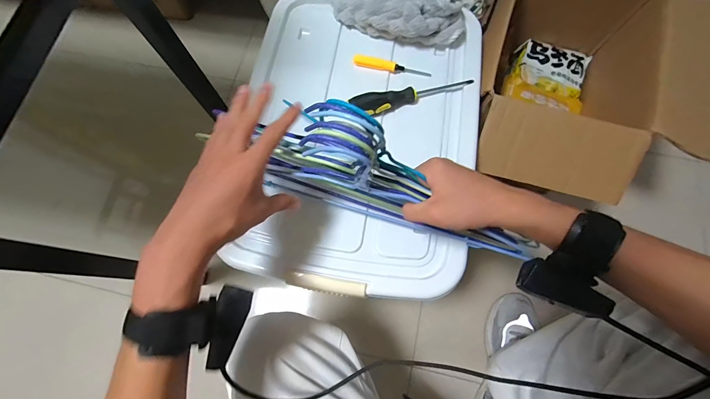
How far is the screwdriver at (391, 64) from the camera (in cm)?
52.4
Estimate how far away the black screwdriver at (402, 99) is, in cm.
50.2
